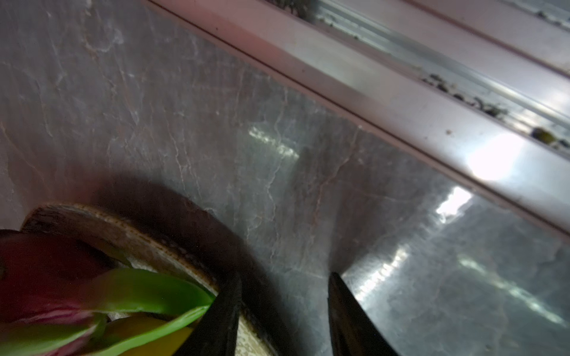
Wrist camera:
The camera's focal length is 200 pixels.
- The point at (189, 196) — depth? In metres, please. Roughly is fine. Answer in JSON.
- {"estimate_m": 0.11}
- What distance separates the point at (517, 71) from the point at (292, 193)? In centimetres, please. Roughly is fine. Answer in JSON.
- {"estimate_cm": 9}
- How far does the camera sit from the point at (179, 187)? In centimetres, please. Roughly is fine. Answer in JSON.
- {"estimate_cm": 11}
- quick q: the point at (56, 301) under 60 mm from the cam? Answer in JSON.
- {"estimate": false}
